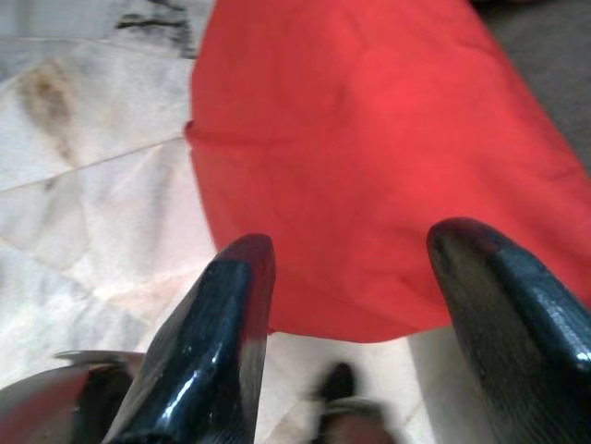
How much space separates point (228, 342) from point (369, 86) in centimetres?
20.6

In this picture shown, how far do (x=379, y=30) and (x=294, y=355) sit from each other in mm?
556

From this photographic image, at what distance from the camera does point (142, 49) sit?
2.546 ft

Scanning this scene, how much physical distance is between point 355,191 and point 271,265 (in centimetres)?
15.3

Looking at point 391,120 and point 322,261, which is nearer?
point 391,120

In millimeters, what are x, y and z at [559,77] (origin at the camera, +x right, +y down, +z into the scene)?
(175, -96, 246)

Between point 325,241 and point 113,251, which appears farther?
point 113,251

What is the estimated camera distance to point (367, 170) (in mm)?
228

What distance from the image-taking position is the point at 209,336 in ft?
0.188

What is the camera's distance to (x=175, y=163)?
2.376ft

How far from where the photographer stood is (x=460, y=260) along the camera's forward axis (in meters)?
0.083

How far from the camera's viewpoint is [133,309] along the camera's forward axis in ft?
2.314

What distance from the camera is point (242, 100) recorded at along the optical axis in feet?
1.104

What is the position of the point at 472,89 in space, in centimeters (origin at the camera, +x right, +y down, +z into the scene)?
(10.3, -7.7, 21.6)

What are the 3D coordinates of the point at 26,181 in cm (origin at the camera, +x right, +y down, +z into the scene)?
(-56.6, -8.2, 77.0)

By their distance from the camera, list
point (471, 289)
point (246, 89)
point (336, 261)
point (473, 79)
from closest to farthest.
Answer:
point (471, 289), point (473, 79), point (336, 261), point (246, 89)

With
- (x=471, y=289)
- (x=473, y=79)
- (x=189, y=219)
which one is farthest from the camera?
(x=189, y=219)

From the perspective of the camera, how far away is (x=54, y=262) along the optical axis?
737 millimetres

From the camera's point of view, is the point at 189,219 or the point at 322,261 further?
the point at 189,219

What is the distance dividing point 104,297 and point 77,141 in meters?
0.330

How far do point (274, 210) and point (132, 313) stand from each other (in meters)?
0.516

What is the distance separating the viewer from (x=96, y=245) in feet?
2.393

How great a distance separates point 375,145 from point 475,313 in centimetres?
16.2
